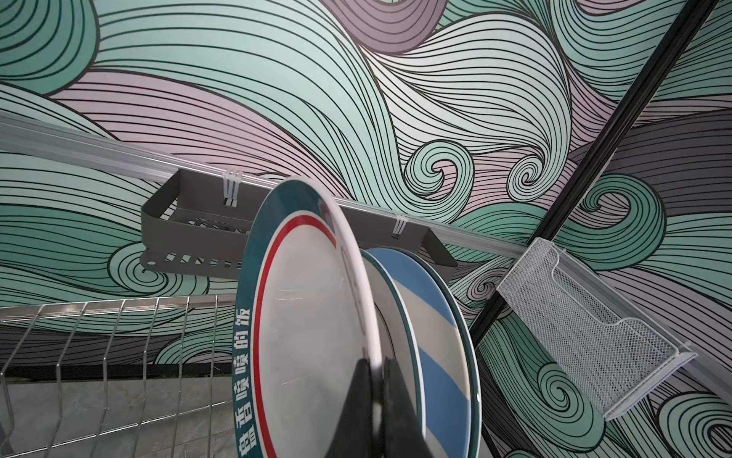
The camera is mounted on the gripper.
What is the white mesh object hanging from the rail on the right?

a wire mesh basket

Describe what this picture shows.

A dark gripper is at the edge of a teal-rimmed plate standing in front of other plates, with a metal wire rack to the left and hanging baskets against a wall of green, pink and grey swirls.

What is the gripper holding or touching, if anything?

a plate with a teal rim

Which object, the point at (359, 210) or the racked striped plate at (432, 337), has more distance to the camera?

the point at (359, 210)

